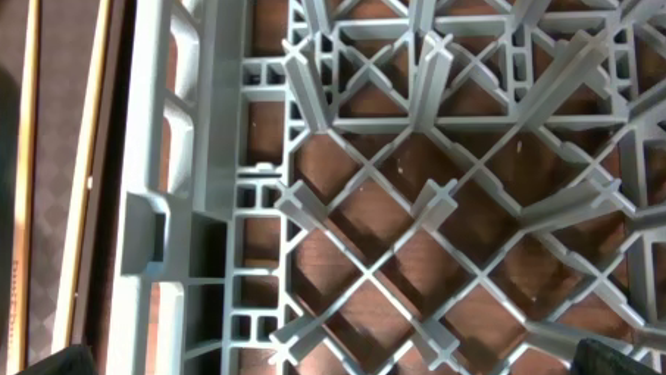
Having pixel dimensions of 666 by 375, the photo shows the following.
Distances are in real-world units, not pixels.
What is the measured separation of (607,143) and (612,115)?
0.014 meters

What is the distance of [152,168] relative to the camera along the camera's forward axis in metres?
0.171

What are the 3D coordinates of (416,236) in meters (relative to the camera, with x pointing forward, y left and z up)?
(0.253, -0.044, -0.026)

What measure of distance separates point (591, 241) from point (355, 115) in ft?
0.452

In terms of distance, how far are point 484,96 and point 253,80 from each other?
127mm

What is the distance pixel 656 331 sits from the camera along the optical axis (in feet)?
0.690

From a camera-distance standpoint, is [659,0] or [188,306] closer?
[188,306]

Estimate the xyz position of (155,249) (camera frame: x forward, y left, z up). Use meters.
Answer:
(0.181, 0.068, -0.024)

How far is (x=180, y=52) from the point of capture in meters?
0.215

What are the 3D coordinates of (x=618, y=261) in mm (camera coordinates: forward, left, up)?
(219, -131, -34)

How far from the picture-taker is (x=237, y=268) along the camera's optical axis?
9.56 inches

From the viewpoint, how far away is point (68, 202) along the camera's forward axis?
27.4 centimetres

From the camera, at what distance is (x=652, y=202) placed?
9.49 inches

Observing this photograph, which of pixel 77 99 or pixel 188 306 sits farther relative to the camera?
pixel 77 99

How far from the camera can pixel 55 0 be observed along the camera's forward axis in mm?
300

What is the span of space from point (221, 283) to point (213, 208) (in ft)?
0.136

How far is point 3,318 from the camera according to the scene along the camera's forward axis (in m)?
0.264

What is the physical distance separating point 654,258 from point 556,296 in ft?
0.164

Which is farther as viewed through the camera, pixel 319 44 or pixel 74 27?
pixel 74 27

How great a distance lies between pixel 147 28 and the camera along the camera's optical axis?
0.585 ft

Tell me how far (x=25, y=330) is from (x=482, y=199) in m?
0.263

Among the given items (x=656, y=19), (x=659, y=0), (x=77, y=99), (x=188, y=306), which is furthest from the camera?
(x=77, y=99)

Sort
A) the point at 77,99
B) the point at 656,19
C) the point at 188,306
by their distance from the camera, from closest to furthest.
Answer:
the point at 188,306, the point at 656,19, the point at 77,99
